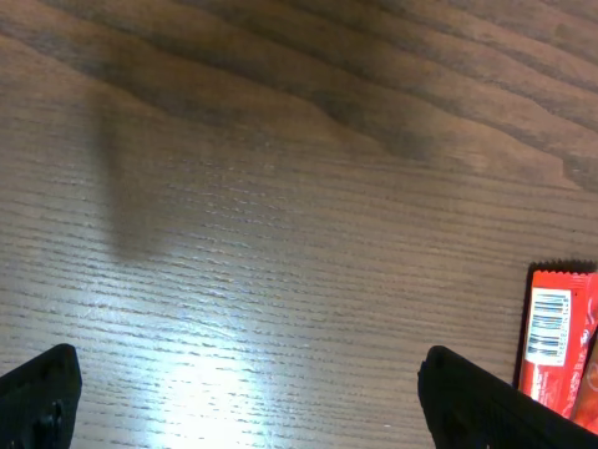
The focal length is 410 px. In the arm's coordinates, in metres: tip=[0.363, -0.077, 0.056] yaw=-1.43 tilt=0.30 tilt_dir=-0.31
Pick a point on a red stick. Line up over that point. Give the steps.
Red stick: pixel (556, 329)
Where the gripper would land: (222, 280)
Offset right in the image ~ 0.141 m
Offset up in the image ~ -0.023 m
Image right, in the arm's axes = (cos(yaw), sin(yaw)) = (cos(-1.43), sin(-1.43)) = (0.140, -0.990)
Image up, in the arm's axes = (-sin(yaw), cos(yaw)) = (0.990, 0.140)
Move = offset right * image right + offset up * image up = 0.141 * (0.140, -0.990) + (-0.023) * (0.990, 0.140) = (-0.003, -0.143) m
Goal = tip + move = (0.363, -0.077) + (-0.003, -0.143) = (0.360, -0.220) m
Length of the move = sqrt((-0.003)**2 + (-0.143)**2) = 0.143 m
Already lined up (within 0.02 m)? 0.143 >= 0.02, so no
